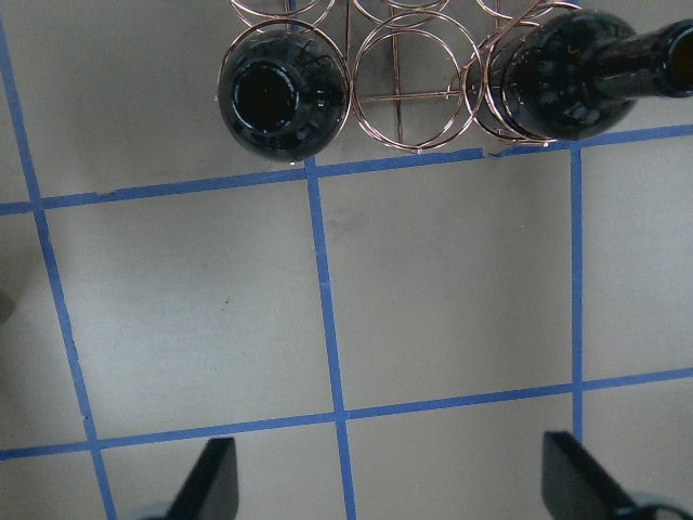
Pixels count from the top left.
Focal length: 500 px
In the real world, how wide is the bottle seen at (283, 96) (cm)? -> Approx. 7.3cm.
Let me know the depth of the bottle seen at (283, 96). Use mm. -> Approx. 187mm.
